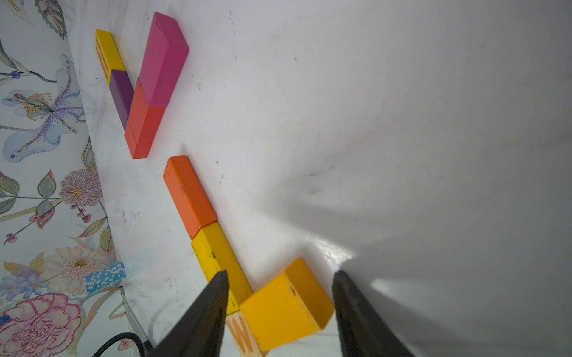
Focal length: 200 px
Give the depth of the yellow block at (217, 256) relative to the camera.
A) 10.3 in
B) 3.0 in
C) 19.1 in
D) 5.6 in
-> D)
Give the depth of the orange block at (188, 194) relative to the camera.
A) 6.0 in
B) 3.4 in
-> A)
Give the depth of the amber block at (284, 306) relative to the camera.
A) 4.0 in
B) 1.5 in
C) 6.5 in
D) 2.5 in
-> A)
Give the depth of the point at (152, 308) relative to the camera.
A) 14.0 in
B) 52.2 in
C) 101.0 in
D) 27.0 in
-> A)
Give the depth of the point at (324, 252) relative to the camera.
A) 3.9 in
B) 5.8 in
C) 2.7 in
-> A)
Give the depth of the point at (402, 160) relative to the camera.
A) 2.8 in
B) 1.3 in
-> A)
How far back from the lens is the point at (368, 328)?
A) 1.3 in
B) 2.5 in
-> B)
